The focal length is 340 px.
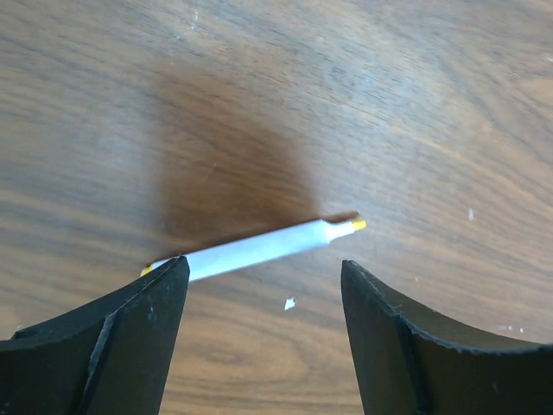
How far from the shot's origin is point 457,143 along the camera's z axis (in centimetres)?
16.2

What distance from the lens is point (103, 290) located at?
17.0cm

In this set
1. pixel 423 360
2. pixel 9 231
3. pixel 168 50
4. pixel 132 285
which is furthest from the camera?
pixel 9 231

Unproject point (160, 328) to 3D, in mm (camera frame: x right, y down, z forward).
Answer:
(-41, 40, 113)

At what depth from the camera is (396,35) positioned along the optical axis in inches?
5.50

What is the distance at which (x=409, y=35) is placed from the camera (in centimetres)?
14.0

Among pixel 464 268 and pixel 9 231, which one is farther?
pixel 464 268

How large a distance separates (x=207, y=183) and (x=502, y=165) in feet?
0.485

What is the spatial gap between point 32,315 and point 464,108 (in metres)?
0.236

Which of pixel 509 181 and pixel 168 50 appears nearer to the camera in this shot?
pixel 168 50

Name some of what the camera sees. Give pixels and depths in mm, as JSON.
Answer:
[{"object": "white pen", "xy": [259, 249], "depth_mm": 169}, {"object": "brown wood-grained table", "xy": [346, 104], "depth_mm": 148}]

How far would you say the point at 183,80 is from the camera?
0.137 m

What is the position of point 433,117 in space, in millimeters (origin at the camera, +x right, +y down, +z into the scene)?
(70, -43, 155)

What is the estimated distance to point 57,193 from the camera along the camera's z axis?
148 millimetres

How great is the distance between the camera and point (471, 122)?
15.9 cm

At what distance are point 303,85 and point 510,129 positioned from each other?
105 millimetres

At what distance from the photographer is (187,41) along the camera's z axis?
0.131 meters

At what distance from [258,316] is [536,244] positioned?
0.165 meters
